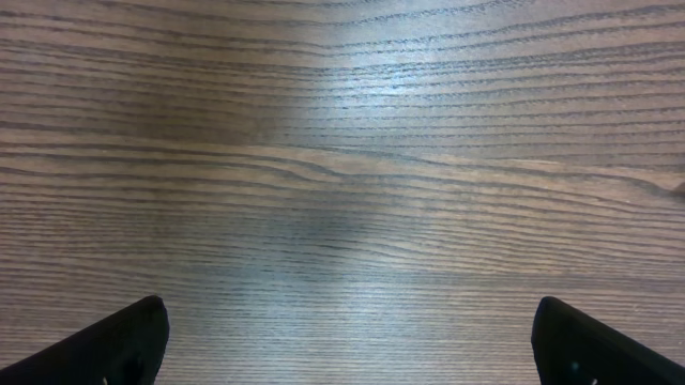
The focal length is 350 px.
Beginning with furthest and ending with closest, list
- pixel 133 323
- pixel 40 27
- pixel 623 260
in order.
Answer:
pixel 623 260 > pixel 40 27 > pixel 133 323

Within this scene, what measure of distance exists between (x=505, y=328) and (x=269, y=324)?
0.16 m

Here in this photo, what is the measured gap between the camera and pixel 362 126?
18.6cm

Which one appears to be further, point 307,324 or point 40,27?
point 307,324

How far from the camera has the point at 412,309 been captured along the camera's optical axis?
0.22 metres

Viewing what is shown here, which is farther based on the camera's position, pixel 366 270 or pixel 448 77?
pixel 366 270

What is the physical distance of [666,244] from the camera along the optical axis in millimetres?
228

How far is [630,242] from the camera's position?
225mm

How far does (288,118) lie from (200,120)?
1.75 inches

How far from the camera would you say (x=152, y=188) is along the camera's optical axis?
0.18 metres

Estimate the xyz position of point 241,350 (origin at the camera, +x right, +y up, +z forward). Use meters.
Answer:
(-0.066, -0.100, 0.221)

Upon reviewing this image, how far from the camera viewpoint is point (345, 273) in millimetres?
211

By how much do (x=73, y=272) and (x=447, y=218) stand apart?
218 millimetres

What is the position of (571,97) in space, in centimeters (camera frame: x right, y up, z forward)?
(12.6, 5.3, 19.2)

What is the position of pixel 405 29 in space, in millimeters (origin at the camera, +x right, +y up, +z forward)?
(30, 82, 173)

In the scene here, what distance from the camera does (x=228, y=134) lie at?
180mm

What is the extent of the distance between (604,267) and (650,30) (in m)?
0.14

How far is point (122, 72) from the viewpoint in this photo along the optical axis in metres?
0.17

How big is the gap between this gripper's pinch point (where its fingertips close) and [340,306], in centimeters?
12.9

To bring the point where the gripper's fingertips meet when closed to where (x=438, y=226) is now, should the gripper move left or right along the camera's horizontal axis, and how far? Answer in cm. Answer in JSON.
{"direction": "right", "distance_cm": 5.7}

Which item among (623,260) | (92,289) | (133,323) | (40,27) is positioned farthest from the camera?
(623,260)

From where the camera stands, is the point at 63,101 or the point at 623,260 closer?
the point at 63,101

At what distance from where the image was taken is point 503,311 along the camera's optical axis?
232 mm

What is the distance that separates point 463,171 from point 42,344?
0.27 metres

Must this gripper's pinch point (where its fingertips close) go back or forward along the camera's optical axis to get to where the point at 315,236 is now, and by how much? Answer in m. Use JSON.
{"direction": "forward", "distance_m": 0.107}

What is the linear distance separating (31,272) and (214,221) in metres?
0.11

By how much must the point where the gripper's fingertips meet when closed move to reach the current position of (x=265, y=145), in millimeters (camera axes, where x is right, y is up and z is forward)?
(-40, 59, 88)
